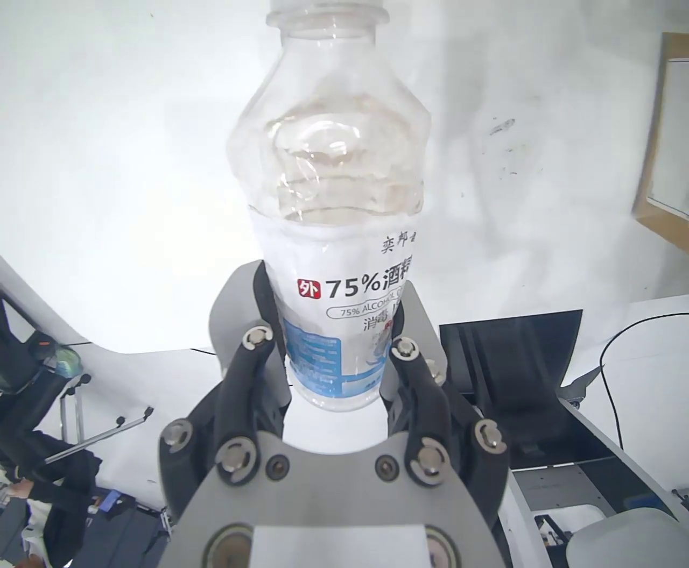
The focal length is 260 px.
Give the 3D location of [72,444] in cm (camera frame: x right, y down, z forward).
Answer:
(-160.9, 96.0, 141.9)

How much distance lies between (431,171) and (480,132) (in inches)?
1.22

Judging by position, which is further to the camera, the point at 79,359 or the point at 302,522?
the point at 79,359

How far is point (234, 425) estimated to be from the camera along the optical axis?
0.066 meters

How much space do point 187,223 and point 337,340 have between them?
0.150 m

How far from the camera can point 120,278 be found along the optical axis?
0.216 meters

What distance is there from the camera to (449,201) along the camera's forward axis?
0.523 feet

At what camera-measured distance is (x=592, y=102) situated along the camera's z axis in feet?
0.393

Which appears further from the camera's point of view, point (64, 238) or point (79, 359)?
point (79, 359)

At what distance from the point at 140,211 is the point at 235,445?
0.186 meters

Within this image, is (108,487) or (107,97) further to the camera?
(108,487)

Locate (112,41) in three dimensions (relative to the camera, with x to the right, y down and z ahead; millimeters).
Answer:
(-116, -127, 117)

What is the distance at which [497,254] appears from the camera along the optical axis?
18.0 centimetres

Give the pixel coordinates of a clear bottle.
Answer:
(330, 178)

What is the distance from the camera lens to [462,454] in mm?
68

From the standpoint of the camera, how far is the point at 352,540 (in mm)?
46

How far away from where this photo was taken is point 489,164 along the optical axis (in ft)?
0.474

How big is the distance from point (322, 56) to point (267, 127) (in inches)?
0.86
